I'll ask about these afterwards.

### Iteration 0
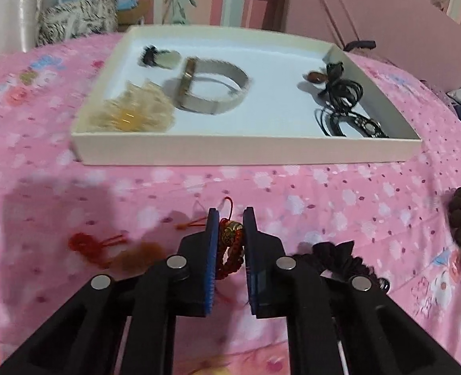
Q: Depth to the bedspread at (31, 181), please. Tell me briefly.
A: Roughly 148 millimetres.

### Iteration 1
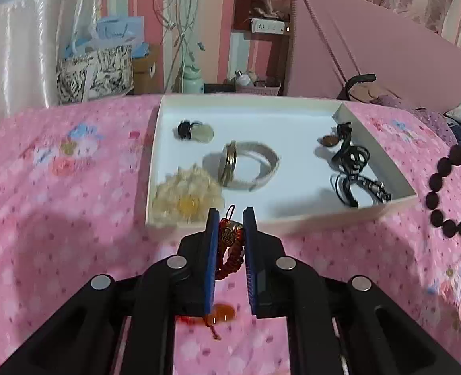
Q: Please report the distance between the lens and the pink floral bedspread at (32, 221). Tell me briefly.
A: About 204 millimetres.
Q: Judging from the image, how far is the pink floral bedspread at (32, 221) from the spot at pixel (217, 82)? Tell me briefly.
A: It comes to 996 millimetres.
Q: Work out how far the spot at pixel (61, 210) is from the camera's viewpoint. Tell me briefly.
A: Its depth is about 226 millimetres.
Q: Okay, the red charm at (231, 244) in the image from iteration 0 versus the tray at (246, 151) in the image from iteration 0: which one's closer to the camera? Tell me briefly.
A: Going with the red charm.
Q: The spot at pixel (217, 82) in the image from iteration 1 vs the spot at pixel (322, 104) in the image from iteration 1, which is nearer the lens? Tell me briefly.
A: The spot at pixel (322, 104) in the image from iteration 1 is in front.
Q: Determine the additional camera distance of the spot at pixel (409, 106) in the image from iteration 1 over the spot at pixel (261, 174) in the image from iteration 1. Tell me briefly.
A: Looks like 543 millimetres.
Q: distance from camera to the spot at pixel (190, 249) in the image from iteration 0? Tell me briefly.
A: That's 92 millimetres.
